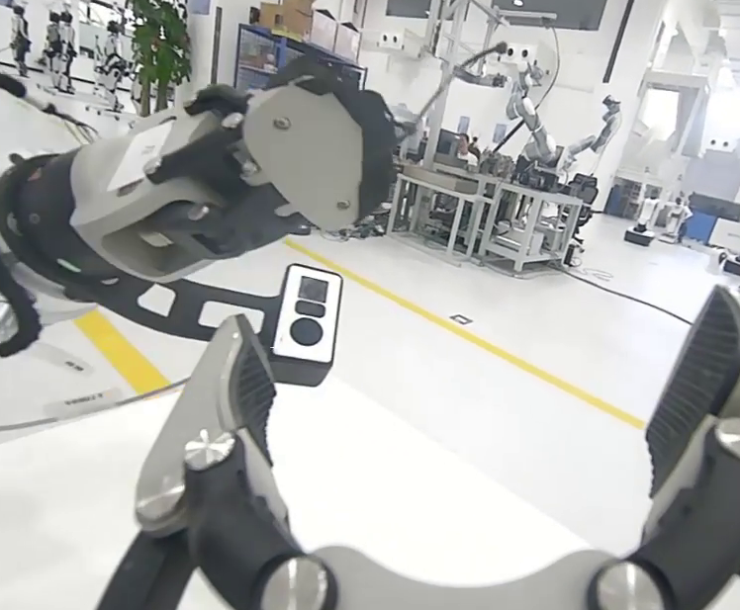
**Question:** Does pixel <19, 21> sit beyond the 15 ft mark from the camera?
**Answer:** yes

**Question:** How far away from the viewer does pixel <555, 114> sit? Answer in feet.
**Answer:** roughly 19.0 ft

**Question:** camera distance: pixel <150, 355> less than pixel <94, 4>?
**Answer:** yes

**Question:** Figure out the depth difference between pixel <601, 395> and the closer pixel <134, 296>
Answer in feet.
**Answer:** roughly 6.0 ft

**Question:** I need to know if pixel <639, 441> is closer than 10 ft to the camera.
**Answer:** yes

